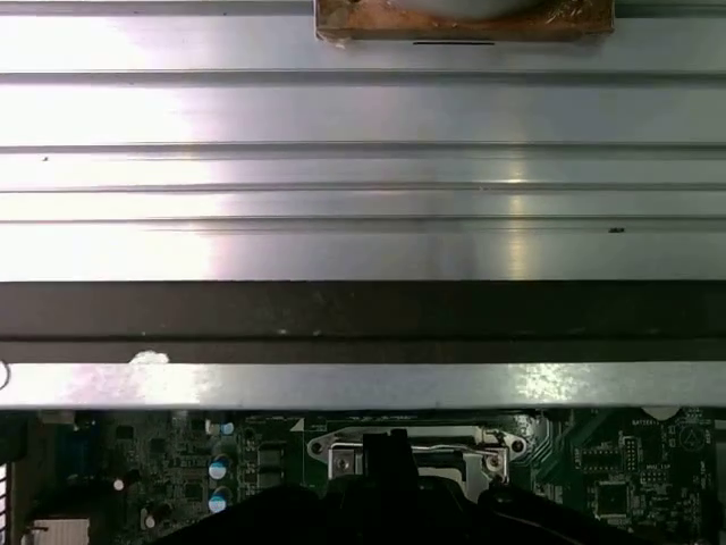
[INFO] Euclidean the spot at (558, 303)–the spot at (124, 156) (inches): 10
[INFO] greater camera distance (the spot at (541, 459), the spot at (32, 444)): spot at (541, 459)
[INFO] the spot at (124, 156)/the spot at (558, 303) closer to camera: spot at (558, 303)
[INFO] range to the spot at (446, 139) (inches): 10
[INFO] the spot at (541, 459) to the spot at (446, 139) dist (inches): 7
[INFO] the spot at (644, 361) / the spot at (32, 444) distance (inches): 9
